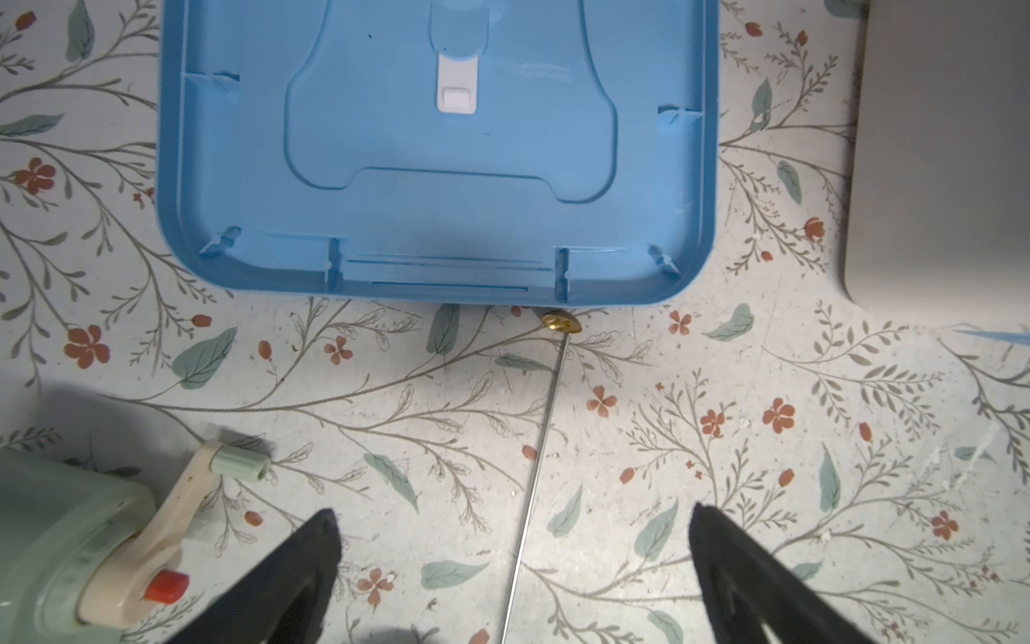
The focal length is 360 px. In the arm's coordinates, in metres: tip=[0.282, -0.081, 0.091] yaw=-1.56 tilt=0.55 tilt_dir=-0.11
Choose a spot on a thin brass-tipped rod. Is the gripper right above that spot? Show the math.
Thin brass-tipped rod: at (547, 425)
Where the gripper would land: (499, 449)
Offset right in the picture ≈ 0.023 m
Offset up in the picture ≈ 0.010 m
Picture right, in the arm's axes = (cos(yaw), sin(yaw)) = (cos(-1.56), sin(-1.56)) = (0.011, -1.000)
Picture up, in the arm's axes = (-sin(yaw), cos(yaw)) = (1.000, 0.011)
Move = offset right · picture right + offset up · picture up = 0.023 · (0.011, -1.000) + 0.010 · (1.000, 0.011) = (0.010, -0.023) m
New position = tip + move = (0.282, -0.081) + (0.010, -0.023) = (0.292, -0.104) m
Length of the move = √(0.010² + (-0.023)²) = 0.025 m
Lined up (within 0.02 m)? 0.025 ≥ 0.02, so no
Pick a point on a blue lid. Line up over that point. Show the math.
Blue lid: at (446, 167)
Where the gripper would land: (499, 449)
Offset right in the picture ≈ -0.026 m
Offset up in the picture ≈ 0.125 m
Picture right, in the arm's axes = (cos(yaw), sin(yaw)) = (cos(-1.56), sin(-1.56)) = (0.011, -1.000)
Picture up, in the arm's axes = (-sin(yaw), cos(yaw)) = (1.000, 0.011)
Move = offset right · picture right + offset up · picture up = -0.026 · (0.011, -1.000) + 0.125 · (1.000, 0.011) = (0.125, 0.027) m
New position = tip + move = (0.282, -0.081) + (0.125, 0.027) = (0.407, -0.054) m
Length of the move = √(0.125² + 0.027²) = 0.128 m
Lined up before moving (within 0.02 m)? 0.128 ≥ 0.02, so no
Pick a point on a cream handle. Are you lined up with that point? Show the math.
Cream handle: at (118, 582)
Where the gripper would land: (499, 449)
Offset right in the picture ≈ -0.134 m
Offset up in the picture ≈ -0.031 m
Picture right, in the arm's axes = (cos(yaw), sin(yaw)) = (cos(-1.56), sin(-1.56)) = (0.011, -1.000)
Picture up, in the arm's axes = (-sin(yaw), cos(yaw)) = (1.000, 0.011)
Move = offset right · picture right + offset up · picture up = -0.134 · (0.011, -1.000) + (-0.031) · (1.000, 0.011) = (-0.032, 0.134) m
New position = tip + move = (0.282, -0.081) + (-0.032, 0.134) = (0.250, 0.053) m
Length of the move = √((-0.032)² + 0.134²) = 0.138 m
Lined up (within 0.02 m)? 0.138 ≥ 0.02, so no
